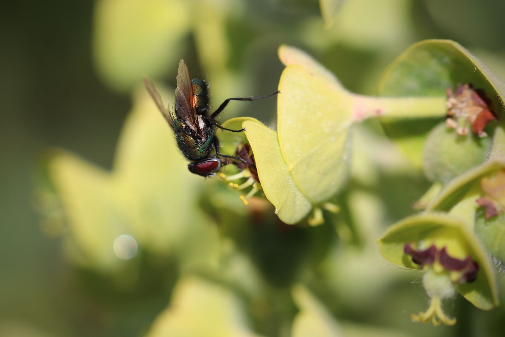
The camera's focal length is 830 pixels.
The true width of the yellow-green bract seen at column 302, row 138 is 13 mm.
The image puts the yellow-green bract seen at column 302, row 138 at a depth of 62 mm.
The range from the camera to the fuzzy green seed pod seen at column 452, row 153 is 64 mm.
The euphorbia flower seen at column 442, row 261 appears at a camera distance of 58 mm.
